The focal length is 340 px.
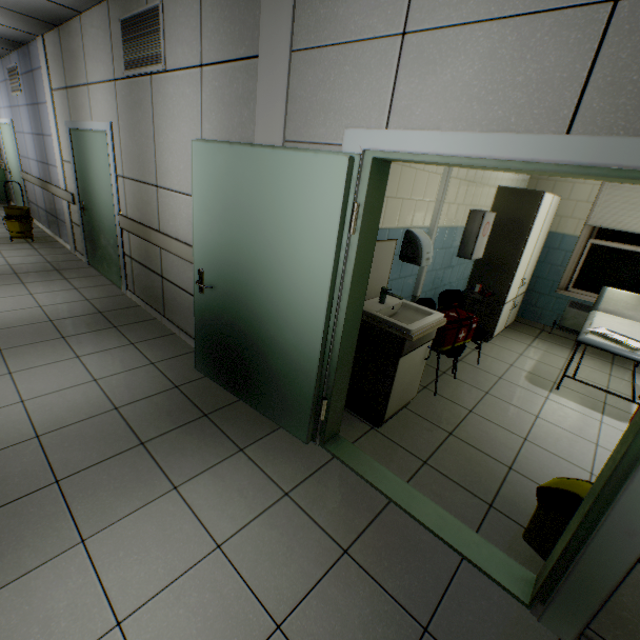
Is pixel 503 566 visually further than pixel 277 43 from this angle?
No

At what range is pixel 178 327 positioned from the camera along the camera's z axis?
394 centimetres

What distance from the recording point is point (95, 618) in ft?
4.95

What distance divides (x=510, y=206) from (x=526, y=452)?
311 cm

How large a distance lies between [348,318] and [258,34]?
1.96 m

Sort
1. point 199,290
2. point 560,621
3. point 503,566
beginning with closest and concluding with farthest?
point 560,621 → point 503,566 → point 199,290

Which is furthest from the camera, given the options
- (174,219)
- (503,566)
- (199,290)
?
(174,219)

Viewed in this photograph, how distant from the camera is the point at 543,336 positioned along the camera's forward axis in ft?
18.2

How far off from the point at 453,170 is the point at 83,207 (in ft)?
18.0

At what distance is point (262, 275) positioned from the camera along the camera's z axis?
8.00ft

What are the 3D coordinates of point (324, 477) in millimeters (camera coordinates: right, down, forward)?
(33, 1109, 2373)

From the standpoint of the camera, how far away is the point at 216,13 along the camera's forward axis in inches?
96.0

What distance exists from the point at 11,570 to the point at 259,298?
1.93 metres

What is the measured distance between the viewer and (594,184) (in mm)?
4975

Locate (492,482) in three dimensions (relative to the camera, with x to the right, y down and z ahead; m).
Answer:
(1.29, 1.22, 2.52)

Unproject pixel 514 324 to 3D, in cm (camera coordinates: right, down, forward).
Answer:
(341, 8, 589)

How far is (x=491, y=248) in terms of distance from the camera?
4.66 metres

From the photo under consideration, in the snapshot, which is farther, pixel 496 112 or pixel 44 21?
pixel 44 21

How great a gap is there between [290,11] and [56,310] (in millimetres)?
4144

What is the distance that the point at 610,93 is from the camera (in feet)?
3.85

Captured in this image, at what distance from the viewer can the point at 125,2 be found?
3256 mm

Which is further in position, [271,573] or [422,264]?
[422,264]

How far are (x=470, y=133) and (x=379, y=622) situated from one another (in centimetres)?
231
